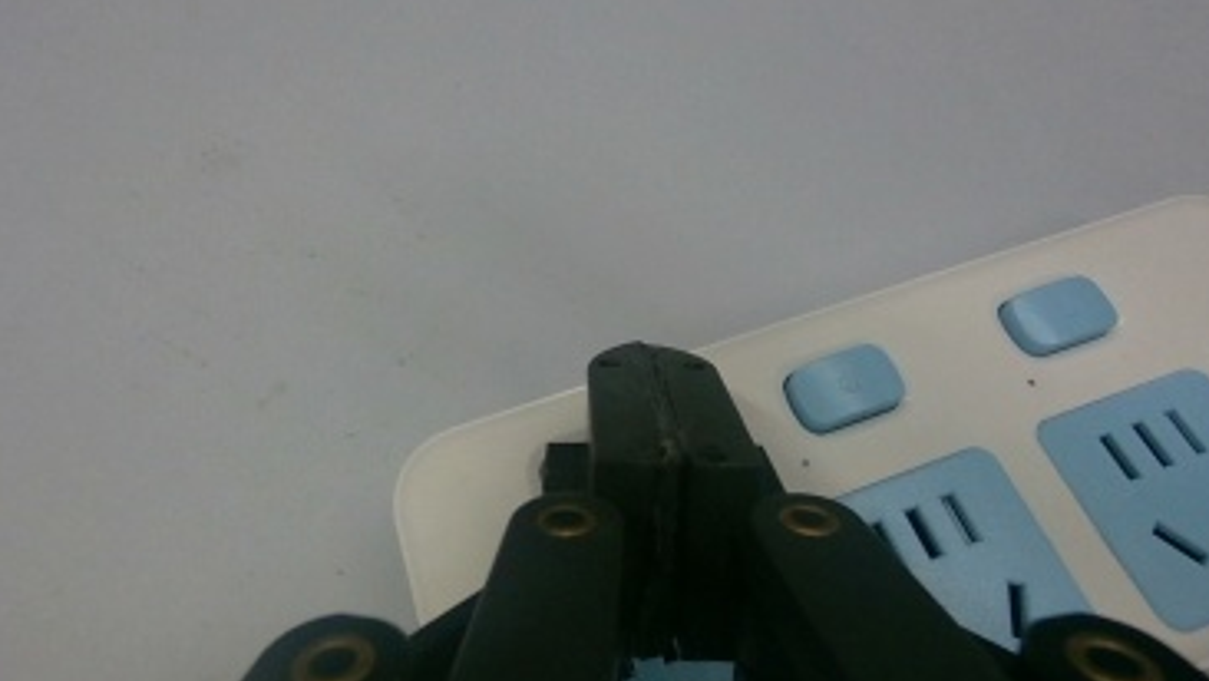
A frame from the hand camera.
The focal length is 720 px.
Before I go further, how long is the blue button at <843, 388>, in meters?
0.02

